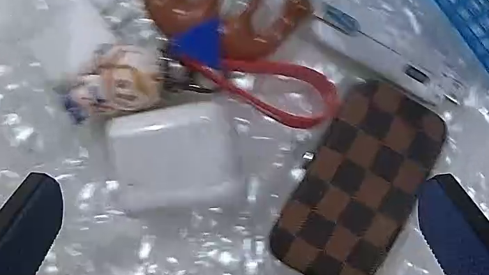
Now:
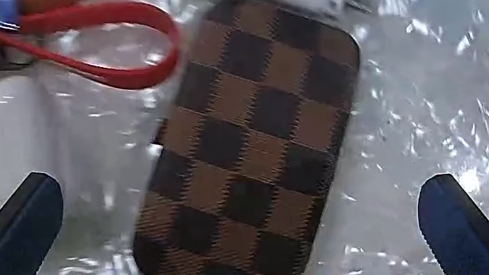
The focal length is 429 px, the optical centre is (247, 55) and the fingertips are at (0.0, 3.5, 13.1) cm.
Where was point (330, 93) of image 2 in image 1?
[423, 157]
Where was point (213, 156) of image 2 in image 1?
[342, 184]
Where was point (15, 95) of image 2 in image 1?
[212, 117]
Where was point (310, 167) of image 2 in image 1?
[400, 203]
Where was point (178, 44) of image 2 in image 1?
[332, 104]
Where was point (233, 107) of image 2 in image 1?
[362, 155]
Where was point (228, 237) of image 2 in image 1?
[338, 239]
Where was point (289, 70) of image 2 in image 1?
[401, 138]
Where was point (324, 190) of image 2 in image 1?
[404, 220]
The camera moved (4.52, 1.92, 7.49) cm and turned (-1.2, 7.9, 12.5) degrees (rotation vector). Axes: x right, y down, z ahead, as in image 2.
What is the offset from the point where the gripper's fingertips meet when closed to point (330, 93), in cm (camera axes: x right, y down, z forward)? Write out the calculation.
Match in image 1: (423, 157)
Lens distortion: too large to triangulate
Estimated depth ≈ 15.7 cm
Right of the camera = (x − centre x) × depth ÷ focal length = (330 − 247) × 15.7 ÷ 429 = 3.0 cm
Down from the camera = (y − centre y) × depth ÷ focal length = (93 − 55) × 15.7 ÷ 429 = 1.4 cm
From the fingertips = (right, down, depth) − fingertips = (3.0, 1.4, 15.7) − (0.0, 3.5, 13.1) = (3.0, -2.1, 2.6) cm
Would closing now pinch that exact spot? no
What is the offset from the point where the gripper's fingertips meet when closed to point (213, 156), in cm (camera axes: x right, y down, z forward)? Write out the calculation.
Match in image 1: (342, 184)
Lens distortion: too large to triangulate
Estimated depth ≈ 14.9 cm
Right of the camera = (x − centre x) × depth ÷ focal length = (213 − 247) × 14.9 ÷ 429 = -1.2 cm
Down from the camera = (y − centre y) × depth ÷ focal length = (156 − 55) × 14.9 ÷ 429 = 3.5 cm
From the fingertips = (right, down, depth) − fingertips = (-1.2, 3.5, 14.9) − (0.0, 3.5, 13.1) = (-1.2, 0.0, 1.8) cm
Would closing now pinch that exact spot? no
